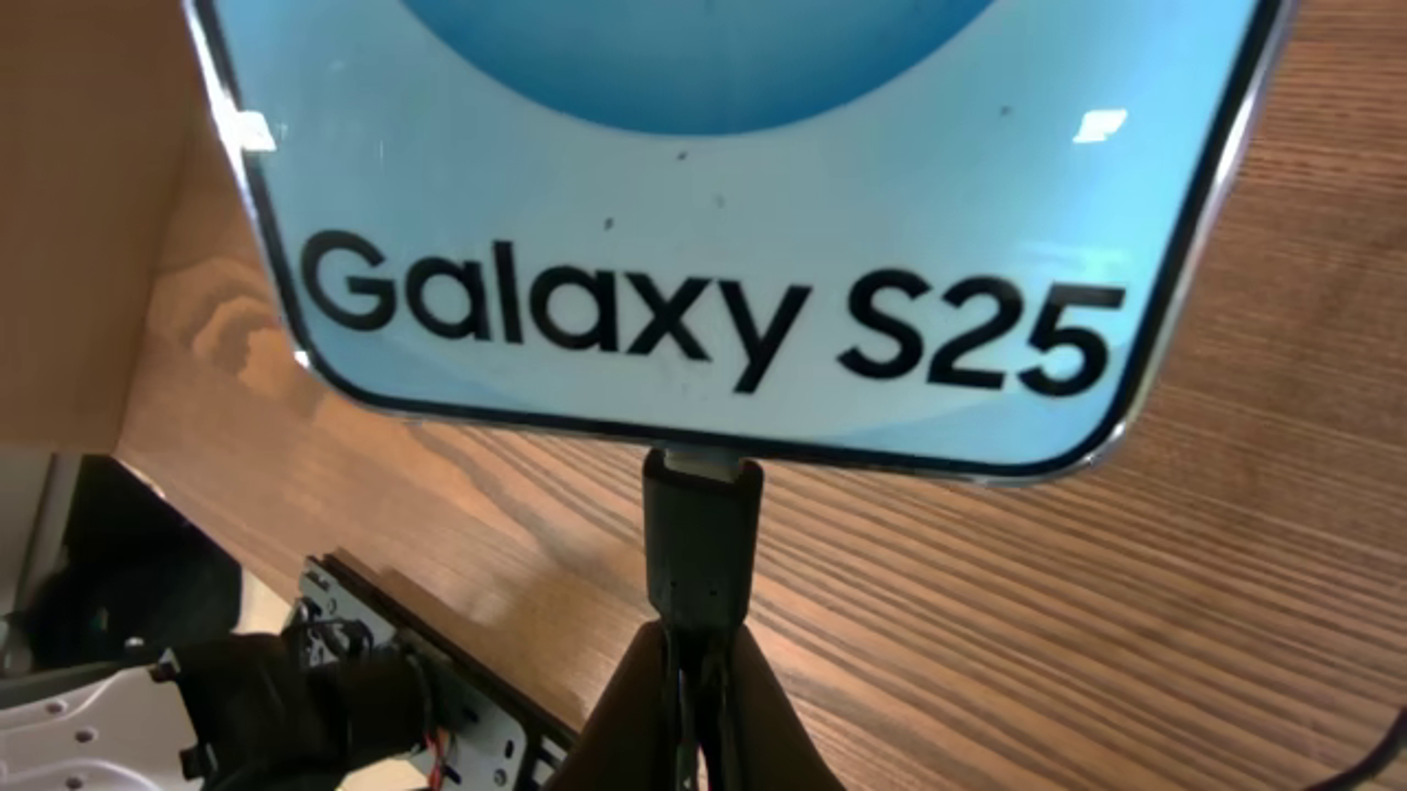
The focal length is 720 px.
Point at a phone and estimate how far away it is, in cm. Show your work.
Position in the image: (788, 229)
Opposite edges: (262, 240), (1201, 240)
Span in pixels = 1201 − 262 = 939 px
Real span ≈ 7.1 cm
Distance from the camera = focal length × real span ÷ span in pixels = 720 × 7.1 ÷ 939 = 5.4 cm
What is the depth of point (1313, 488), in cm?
24.9
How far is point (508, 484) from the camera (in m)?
0.446
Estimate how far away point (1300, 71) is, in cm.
26.2
